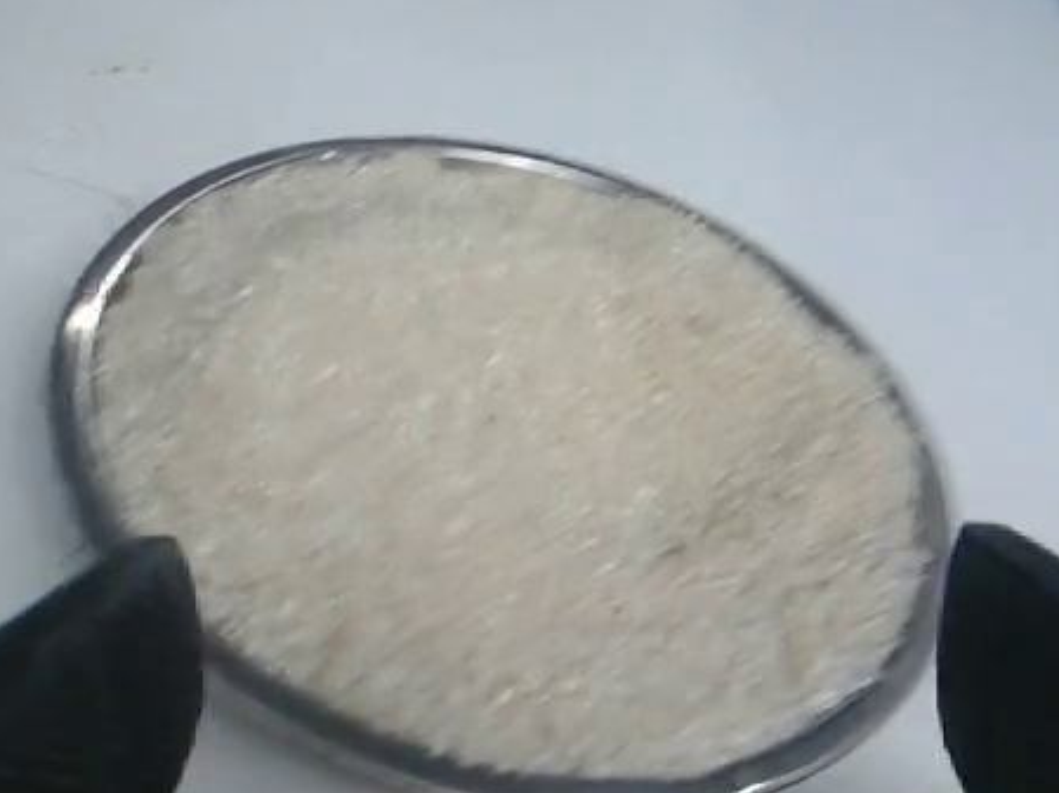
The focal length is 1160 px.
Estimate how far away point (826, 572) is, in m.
0.29
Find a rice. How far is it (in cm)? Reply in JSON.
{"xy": [510, 463], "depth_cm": 29.4}
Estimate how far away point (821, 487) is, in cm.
32.2
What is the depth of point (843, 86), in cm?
61.6
